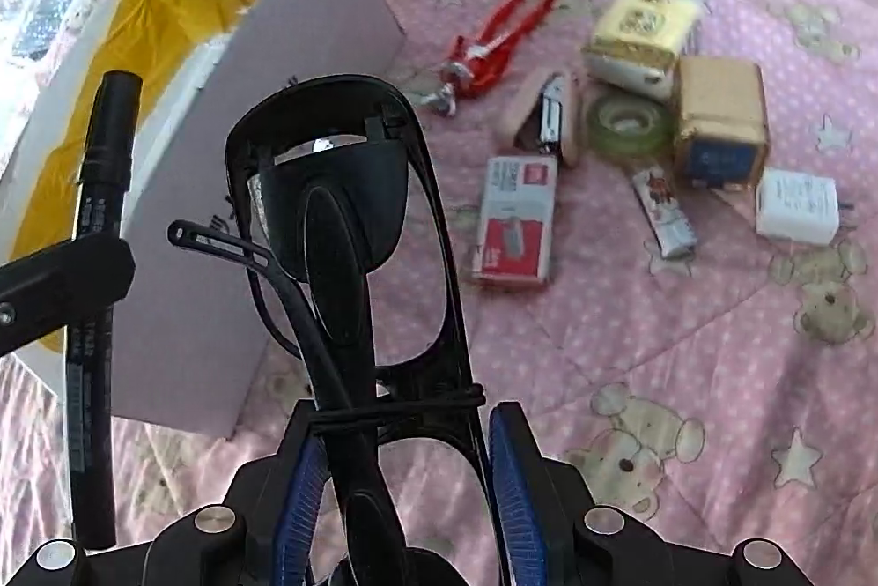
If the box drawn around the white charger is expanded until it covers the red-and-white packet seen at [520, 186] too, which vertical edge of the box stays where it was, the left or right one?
right
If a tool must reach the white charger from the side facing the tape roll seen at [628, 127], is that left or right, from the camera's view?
left
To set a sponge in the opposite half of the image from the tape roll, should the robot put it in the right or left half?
left
